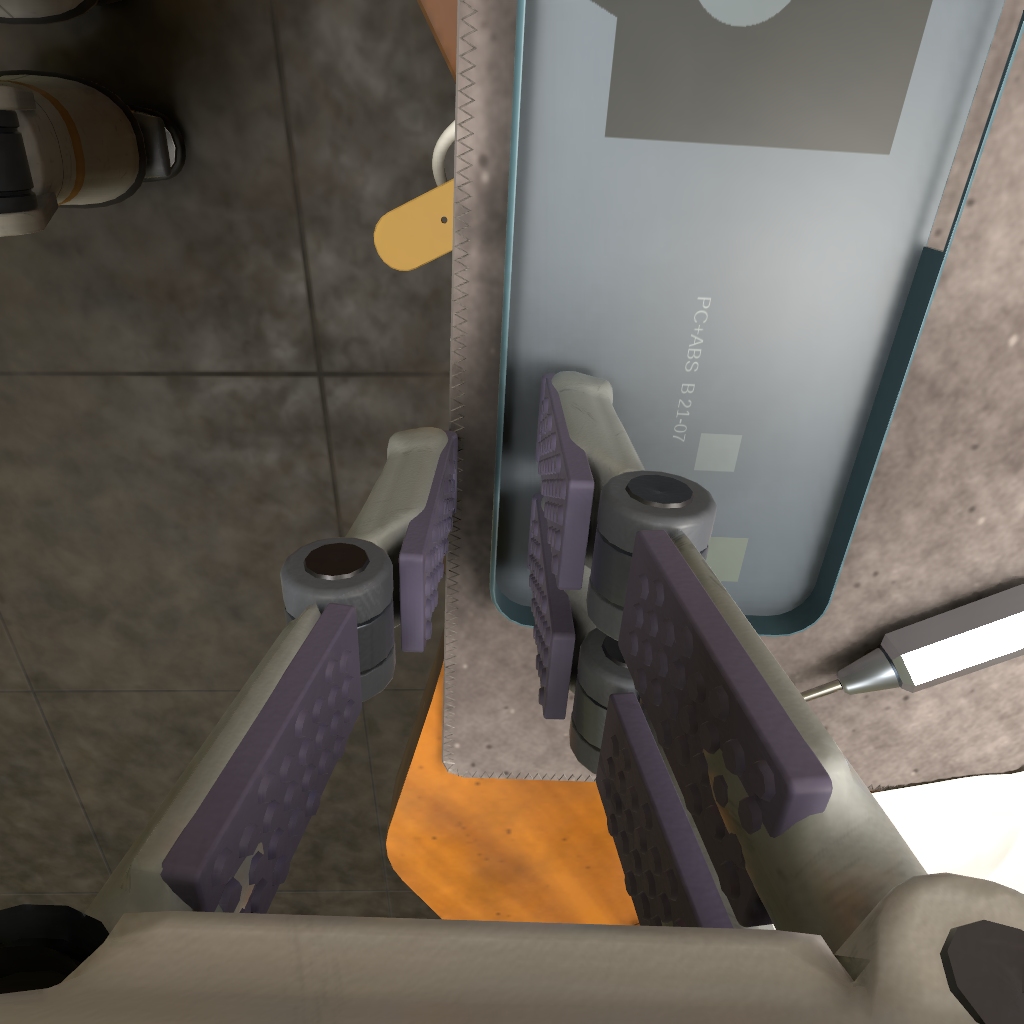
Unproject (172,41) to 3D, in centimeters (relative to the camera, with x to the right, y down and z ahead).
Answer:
(-36.1, -50.0, 74.3)

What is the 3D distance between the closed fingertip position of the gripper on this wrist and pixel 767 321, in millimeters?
63

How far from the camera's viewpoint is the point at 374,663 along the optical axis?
3.83 inches

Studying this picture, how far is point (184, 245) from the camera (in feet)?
2.758

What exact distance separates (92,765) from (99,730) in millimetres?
94

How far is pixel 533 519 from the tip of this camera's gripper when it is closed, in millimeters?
19

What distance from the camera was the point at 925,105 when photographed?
11.5 cm

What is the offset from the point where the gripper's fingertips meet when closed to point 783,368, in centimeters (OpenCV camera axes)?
(5.7, -2.8, 0.6)

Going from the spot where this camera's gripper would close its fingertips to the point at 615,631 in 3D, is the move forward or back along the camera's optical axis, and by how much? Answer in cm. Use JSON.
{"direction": "back", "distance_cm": 3.7}

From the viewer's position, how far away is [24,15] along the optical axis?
2.144 feet

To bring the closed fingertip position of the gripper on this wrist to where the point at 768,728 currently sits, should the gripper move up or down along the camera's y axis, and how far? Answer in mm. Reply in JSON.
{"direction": "down", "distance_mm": 17}

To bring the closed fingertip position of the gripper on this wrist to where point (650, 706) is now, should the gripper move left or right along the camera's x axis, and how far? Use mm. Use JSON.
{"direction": "right", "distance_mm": 19}

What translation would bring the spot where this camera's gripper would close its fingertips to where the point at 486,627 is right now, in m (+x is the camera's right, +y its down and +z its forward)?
(-0.003, 0.028, 0.037)

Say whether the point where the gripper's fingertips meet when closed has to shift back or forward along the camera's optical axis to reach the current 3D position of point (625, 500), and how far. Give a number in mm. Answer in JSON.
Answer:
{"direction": "back", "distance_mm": 43}

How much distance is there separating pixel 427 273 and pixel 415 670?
63.7cm

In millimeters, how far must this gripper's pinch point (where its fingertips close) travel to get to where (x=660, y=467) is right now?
39

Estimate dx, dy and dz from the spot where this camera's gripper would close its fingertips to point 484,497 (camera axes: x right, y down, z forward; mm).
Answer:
(-3, -3, 20)

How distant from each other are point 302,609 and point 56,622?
1242 mm

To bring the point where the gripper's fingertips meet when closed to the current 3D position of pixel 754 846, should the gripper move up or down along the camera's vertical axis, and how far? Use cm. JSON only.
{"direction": "down", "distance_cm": 2.6}

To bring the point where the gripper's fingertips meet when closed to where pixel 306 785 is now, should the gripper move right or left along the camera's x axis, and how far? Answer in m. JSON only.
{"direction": "left", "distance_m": 0.019}
